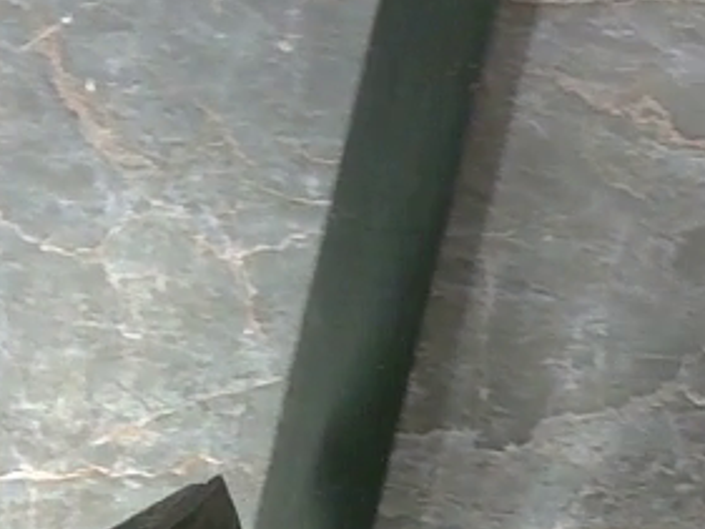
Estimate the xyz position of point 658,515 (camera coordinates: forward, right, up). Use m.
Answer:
(0.200, 0.059, -0.048)

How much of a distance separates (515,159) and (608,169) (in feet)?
0.06

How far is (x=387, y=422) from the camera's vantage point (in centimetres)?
20.5

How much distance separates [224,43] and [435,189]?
0.05 meters

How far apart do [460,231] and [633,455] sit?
0.05m

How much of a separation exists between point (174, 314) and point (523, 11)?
0.282ft

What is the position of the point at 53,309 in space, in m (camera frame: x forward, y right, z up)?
(0.212, -0.054, -0.009)

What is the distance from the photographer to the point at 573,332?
20.3 centimetres

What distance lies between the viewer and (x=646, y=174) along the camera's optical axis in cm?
20.3

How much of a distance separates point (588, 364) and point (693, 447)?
0.086ft

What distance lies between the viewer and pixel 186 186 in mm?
210

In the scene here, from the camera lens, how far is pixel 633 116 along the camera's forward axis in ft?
0.67

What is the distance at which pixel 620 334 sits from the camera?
0.662 feet

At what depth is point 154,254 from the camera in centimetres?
21.0

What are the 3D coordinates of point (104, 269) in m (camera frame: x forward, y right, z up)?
(0.211, -0.044, -0.002)

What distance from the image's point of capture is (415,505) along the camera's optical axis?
0.20m

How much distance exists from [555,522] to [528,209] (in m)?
0.06

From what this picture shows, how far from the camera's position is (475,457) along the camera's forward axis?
0.20 meters
